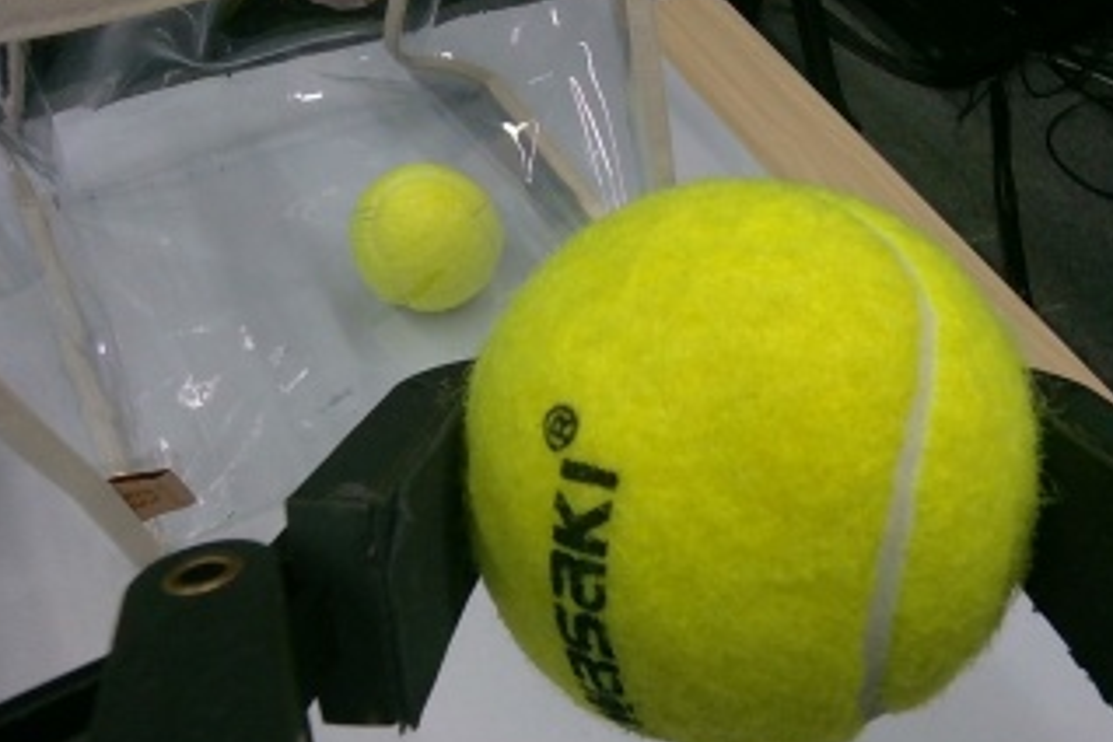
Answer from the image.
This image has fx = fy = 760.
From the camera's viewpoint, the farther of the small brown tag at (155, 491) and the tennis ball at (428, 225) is the tennis ball.
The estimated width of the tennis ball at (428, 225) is 63 millimetres.
